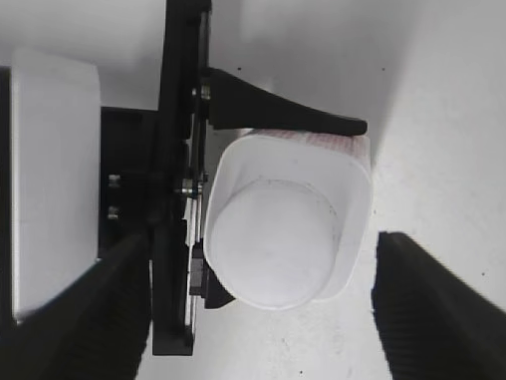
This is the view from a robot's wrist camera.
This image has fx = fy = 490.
| breadth of the round flat cap seen at (276, 231) | 0.04 m. |
| the squarish bottle seen at (341, 172) camera range | 0.17 m. |
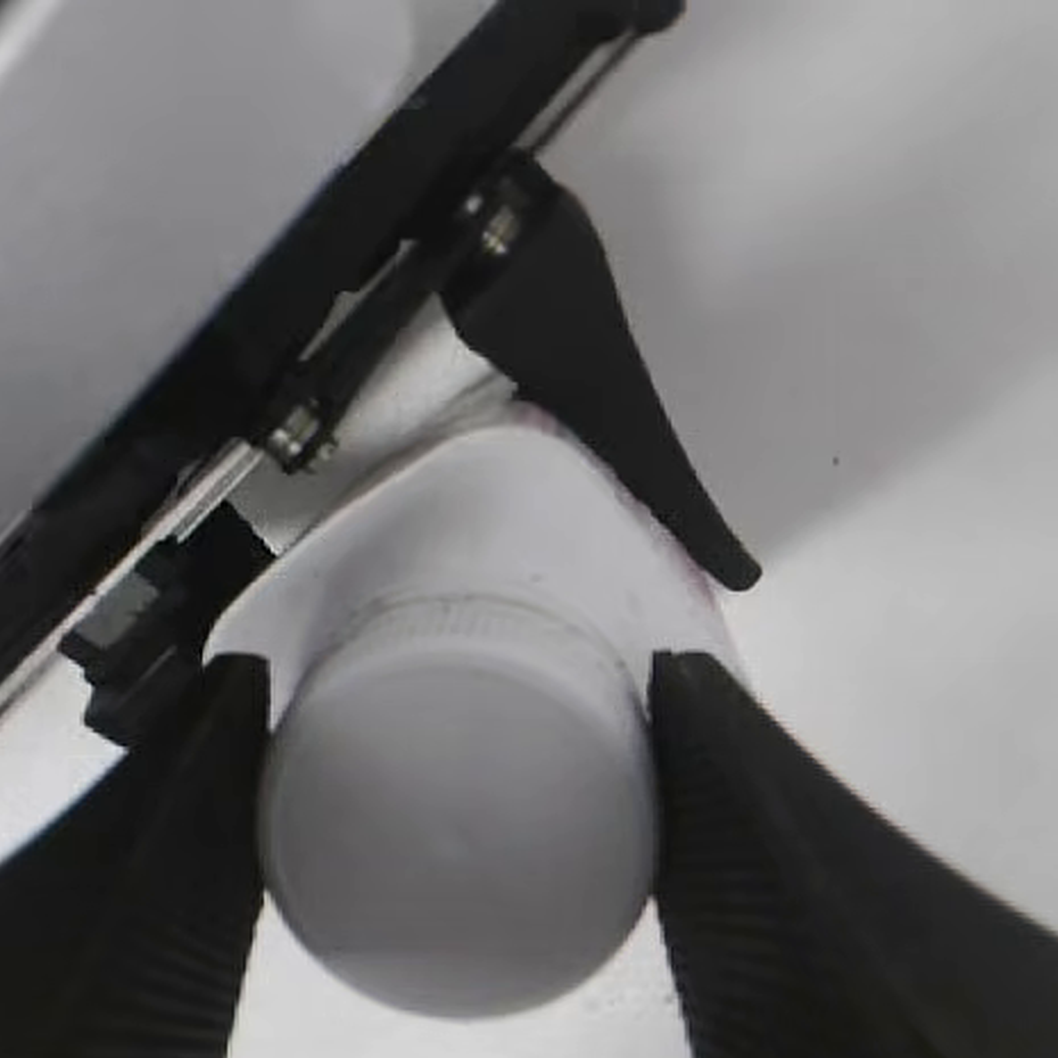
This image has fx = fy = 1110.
| breadth of the cap seen at (456, 840) | 0.04 m. |
| the cap seen at (456, 840) camera range | 0.11 m. |
